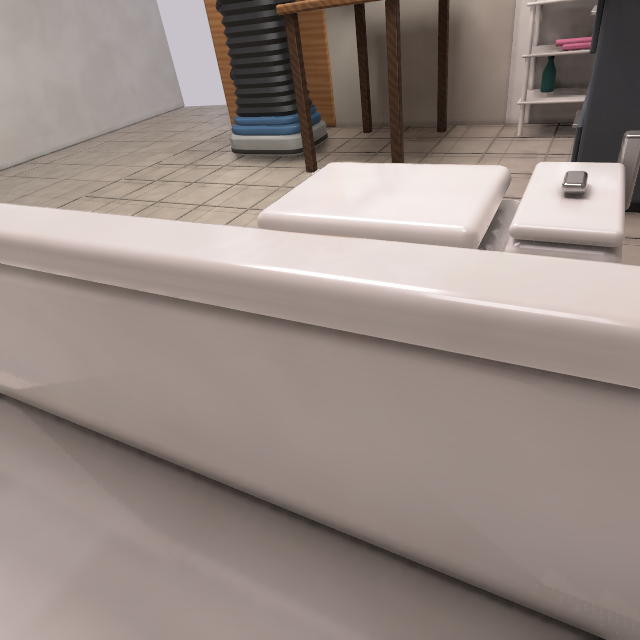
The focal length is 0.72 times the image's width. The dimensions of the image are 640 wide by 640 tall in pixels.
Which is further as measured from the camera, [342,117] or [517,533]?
[342,117]

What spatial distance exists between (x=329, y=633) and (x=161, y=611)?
199 mm

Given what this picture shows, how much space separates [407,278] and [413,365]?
79 mm

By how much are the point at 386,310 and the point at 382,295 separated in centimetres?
1.1

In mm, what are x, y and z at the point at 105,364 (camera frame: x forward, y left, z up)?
(650, 296, -62)

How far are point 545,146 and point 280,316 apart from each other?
8.322 ft

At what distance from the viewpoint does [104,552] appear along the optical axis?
61.8cm

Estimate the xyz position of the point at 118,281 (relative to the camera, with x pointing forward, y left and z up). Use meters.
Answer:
(0.485, 0.208, 0.040)

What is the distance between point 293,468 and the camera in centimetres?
57.0

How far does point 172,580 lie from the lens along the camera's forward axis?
57.5 cm

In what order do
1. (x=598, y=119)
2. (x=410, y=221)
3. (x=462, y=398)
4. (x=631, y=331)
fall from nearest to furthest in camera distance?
(x=631, y=331), (x=462, y=398), (x=410, y=221), (x=598, y=119)

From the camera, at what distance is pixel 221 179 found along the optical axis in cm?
270.3

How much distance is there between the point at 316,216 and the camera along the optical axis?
0.958 meters

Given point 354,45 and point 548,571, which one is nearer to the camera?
point 548,571

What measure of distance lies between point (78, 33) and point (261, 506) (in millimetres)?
4697

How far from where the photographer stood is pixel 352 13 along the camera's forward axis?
2.935 m

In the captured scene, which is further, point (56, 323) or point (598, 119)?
point (598, 119)

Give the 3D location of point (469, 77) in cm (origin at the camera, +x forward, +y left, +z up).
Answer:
(283.3, -90.0, 146.1)

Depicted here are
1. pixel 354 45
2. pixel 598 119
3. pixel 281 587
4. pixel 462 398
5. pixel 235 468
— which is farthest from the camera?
pixel 354 45

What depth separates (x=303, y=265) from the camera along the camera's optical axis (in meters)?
0.390

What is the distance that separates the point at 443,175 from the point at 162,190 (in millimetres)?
2043

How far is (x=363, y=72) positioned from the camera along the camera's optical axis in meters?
2.940

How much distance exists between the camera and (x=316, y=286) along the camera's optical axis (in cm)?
37.0
